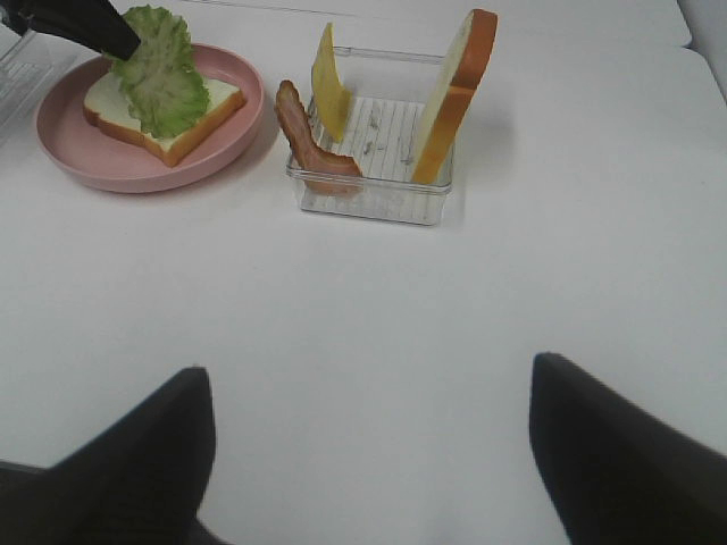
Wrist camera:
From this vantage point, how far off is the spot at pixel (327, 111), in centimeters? Approximately 52.8 centimeters.
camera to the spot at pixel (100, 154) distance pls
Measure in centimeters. Roughly 51.8 centimeters.
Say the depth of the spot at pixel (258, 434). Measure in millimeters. Roughly 360 millimeters.
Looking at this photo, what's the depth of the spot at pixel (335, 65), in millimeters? About 570 millimeters from the camera.
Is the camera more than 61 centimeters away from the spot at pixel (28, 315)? No.
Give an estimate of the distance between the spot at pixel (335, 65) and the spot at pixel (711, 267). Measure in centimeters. Roughly 38.1 centimeters in a straight line.
